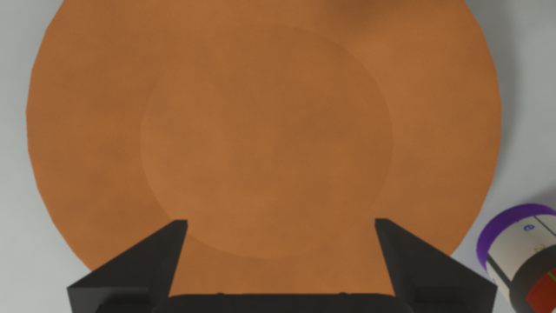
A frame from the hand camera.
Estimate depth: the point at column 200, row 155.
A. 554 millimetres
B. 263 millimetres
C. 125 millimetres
B
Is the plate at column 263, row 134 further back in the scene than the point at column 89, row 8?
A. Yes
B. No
A
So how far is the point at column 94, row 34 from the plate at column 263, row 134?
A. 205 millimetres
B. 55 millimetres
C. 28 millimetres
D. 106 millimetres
D
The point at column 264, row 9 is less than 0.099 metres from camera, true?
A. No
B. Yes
A
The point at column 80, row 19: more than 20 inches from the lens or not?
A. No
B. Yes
A
